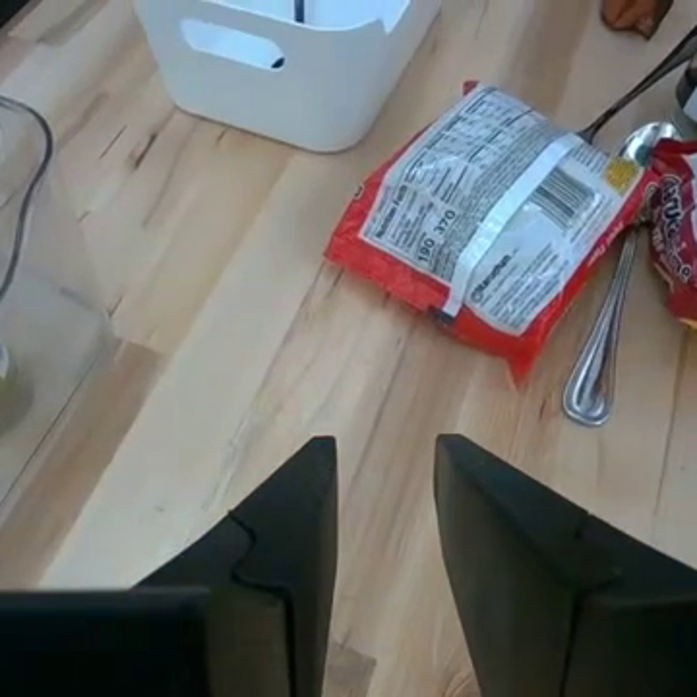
Suppose a robot must pull the packet located at (481, 223), not push it, so it lines up with the image centre. Which side of the packet located at (481, 223) should the gripper hold, left or right?
Left
For someone facing the lens head-on, which arm, left or right, would have to reach across their body to touch the packet located at (481, 223)?
Right
